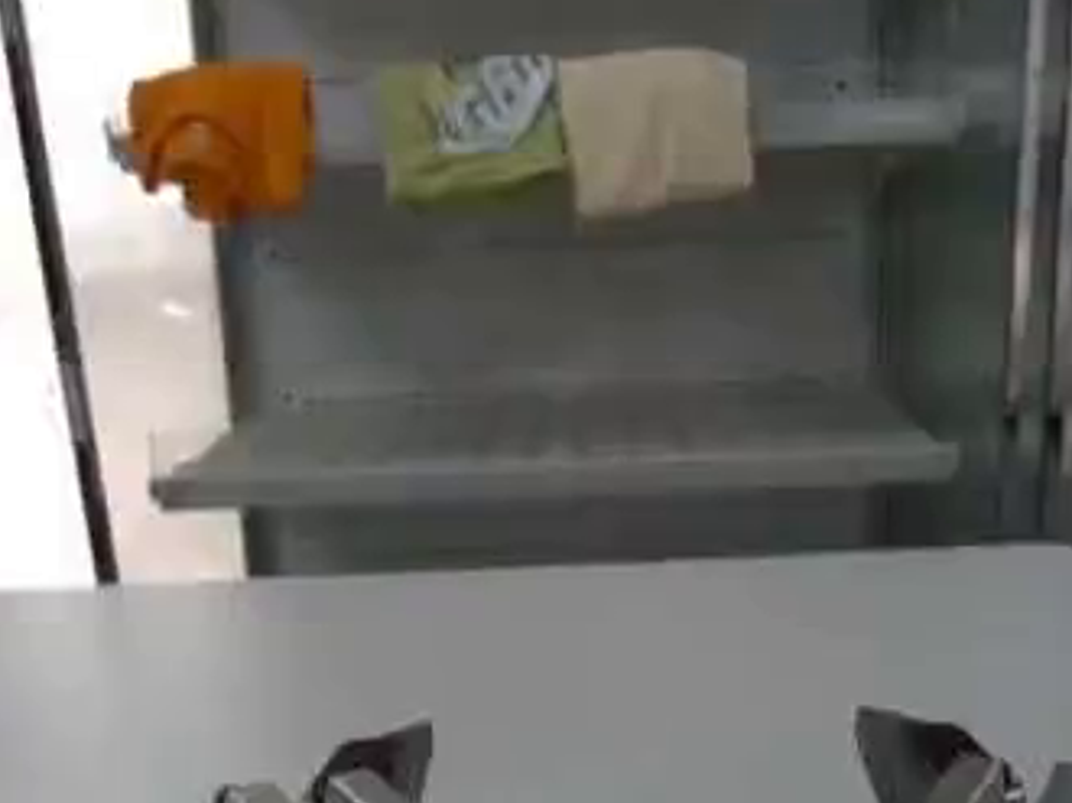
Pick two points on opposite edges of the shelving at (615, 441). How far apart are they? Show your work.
Actual span ~ 87.7 cm
Edges: (178, 461), (915, 428)
Span in pixels = sqrt((915 - 178)**2 + (461 - 428)**2) = 738 px
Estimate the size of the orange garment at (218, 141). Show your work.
Actual span ~ 18.9 cm
Edges: (131, 149), (312, 134)
Span in pixels = sqrt((312 - 131)**2 + (149 - 134)**2) = 182 px
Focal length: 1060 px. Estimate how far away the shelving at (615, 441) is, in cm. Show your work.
Distance from the camera = focal length * actual span / span in pixels = 1060 * 87.7 / 738 = 126.0 cm
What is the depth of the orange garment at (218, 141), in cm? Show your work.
Distance from the camera = focal length * actual span / span in pixels = 1060 * 18.9 / 182 = 110.1 cm
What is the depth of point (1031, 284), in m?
1.03
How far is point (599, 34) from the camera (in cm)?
144.2
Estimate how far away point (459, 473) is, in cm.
115.4
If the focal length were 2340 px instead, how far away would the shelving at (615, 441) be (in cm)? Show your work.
Distance from the camera = focal length * actual span / span in pixels = 2340 * 87.7 / 738 = 278.1 cm
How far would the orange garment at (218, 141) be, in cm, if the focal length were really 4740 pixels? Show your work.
Distance from the camera = focal length * actual span / span in pixels = 4740 * 18.9 / 182 = 492.2 cm
